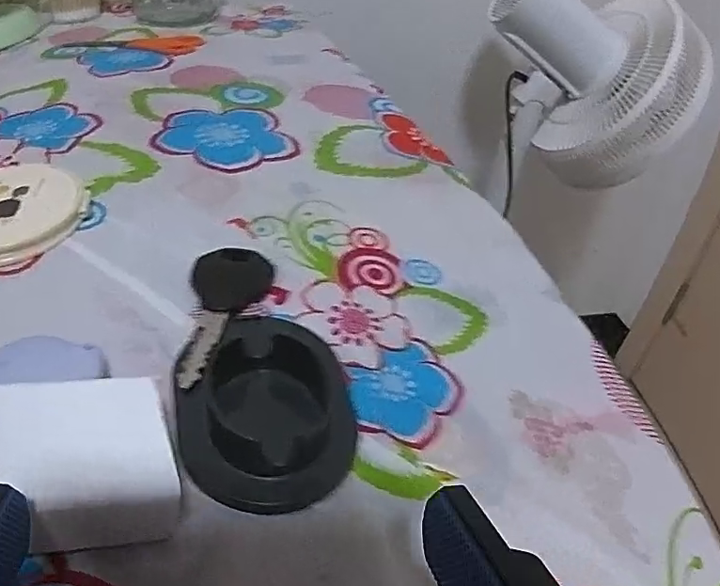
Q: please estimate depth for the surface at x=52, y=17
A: 49.3 cm
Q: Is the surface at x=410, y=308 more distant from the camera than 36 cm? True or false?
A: false
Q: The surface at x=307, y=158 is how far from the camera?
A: 29.6 cm
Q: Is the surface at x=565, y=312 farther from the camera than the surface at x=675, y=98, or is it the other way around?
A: the surface at x=675, y=98
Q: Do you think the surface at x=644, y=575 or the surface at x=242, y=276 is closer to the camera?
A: the surface at x=644, y=575
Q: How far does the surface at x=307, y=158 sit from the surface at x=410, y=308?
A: 11.8 cm
